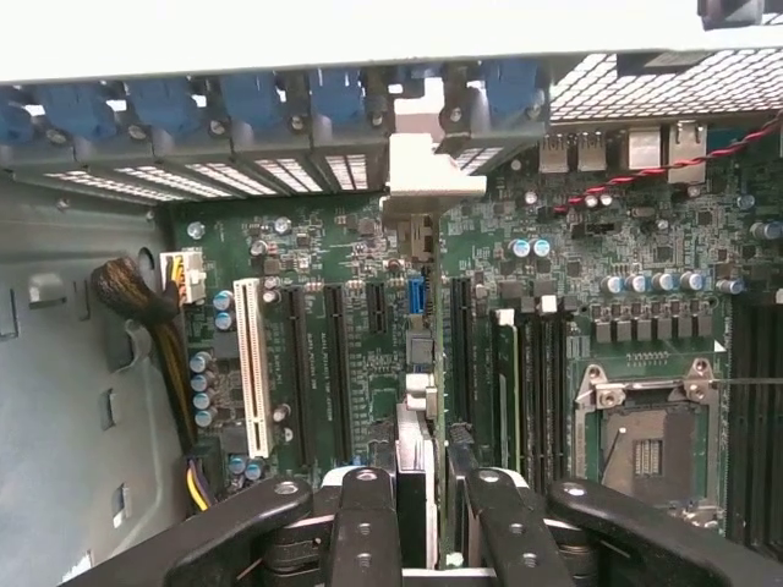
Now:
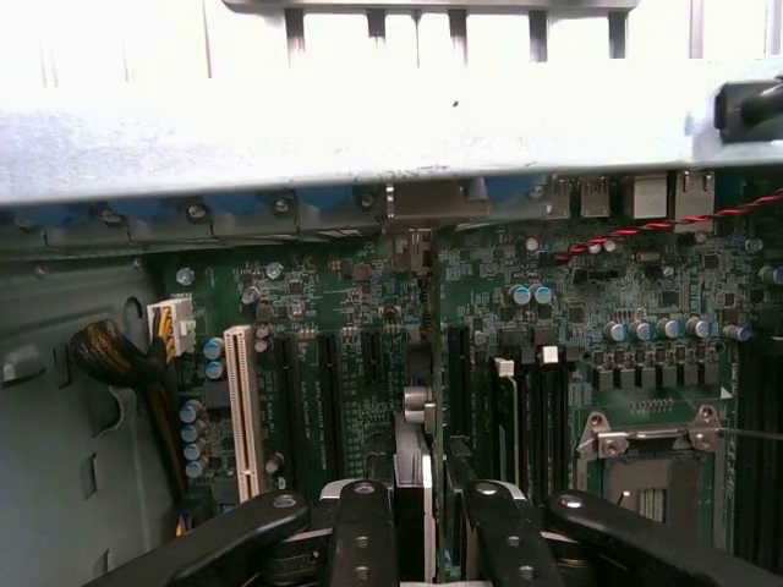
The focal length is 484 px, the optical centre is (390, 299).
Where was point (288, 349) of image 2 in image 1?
[295, 299]
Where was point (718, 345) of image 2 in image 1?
[712, 299]
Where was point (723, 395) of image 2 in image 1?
[717, 349]
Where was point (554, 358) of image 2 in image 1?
[553, 308]
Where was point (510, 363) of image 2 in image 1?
[510, 312]
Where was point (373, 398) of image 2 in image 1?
[378, 349]
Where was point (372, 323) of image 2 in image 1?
[377, 276]
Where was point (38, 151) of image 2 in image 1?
[84, 29]
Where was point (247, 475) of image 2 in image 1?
[256, 422]
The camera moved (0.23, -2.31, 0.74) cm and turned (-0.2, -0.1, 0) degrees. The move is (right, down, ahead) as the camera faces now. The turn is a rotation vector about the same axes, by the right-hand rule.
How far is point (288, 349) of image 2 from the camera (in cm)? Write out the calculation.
Same point in image 1: (295, 299)
Lens distortion: small
Corrected for the turn = (295, 299) rotated by (0.2, 0.1, 0) degrees = (296, 297)
Shift in y = 297 - 349 = -52 px
Pixels from centre = 297 - 299 = -2 px
Depth = (focal length * move down - pixels from centre * move ahead) / shift = (484 * (-2.31) - (-2) * 0.74) / (-52) = (-1118.04 - (-1.48)) / (-52) = -1116.56 / (-52) = 21.5 cm
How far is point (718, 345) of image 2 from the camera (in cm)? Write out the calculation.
Same point in image 1: (712, 299)
Lens distortion: small
Corrected for the turn = (712, 299) rotated by (0.2, 0.1, 0) degrees = (713, 297)
Shift in y = 297 - 345 = -48 px
Pixels from centre = 297 - 299 = -2 px
Depth = (focal length * move down - pixels from centre * move ahead) / shift = (484 * (-2.31) - (-2) * 0.74) / (-48) = (-1118.04 - (-1.48)) / (-48) = -1116.56 / (-48) = 23.3 cm
